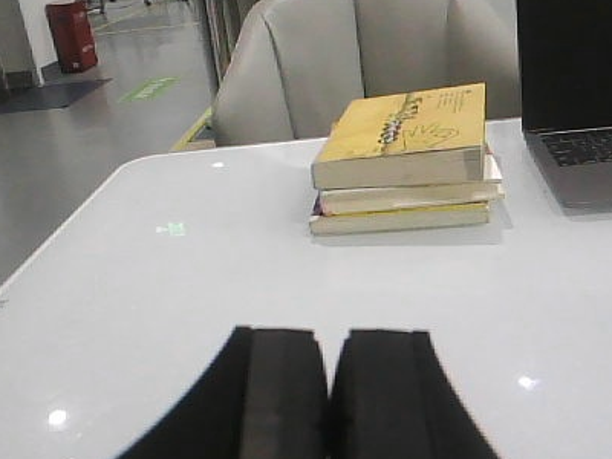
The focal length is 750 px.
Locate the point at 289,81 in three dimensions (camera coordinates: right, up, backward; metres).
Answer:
(-0.025, 0.227, -1.151)

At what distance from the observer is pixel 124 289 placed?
60.6cm

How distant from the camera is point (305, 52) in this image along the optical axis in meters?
1.153

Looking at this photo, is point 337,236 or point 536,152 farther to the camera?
point 536,152

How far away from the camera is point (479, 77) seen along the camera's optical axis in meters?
1.092

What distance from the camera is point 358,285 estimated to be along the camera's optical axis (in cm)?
55.7

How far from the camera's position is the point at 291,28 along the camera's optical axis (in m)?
1.145

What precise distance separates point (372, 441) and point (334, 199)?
1.835 ft

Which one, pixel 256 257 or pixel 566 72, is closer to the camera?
pixel 256 257

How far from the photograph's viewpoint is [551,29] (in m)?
0.772

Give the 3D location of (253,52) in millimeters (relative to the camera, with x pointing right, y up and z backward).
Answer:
(-79, 266, -1127)

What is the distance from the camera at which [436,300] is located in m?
0.520

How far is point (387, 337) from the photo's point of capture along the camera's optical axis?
0.110m

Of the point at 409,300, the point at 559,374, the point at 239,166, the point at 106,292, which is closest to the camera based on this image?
the point at 559,374

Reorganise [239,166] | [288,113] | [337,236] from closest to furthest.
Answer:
[337,236]
[239,166]
[288,113]

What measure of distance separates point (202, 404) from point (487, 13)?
110.7 cm

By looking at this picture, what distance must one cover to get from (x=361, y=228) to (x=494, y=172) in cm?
12.3

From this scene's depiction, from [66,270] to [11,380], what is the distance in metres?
0.167

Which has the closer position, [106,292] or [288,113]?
[106,292]

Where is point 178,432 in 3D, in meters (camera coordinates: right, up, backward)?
(-0.015, -0.023, -0.088)

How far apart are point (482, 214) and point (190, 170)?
1.245 feet

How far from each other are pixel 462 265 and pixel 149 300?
241 millimetres

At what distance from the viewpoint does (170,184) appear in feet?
2.737
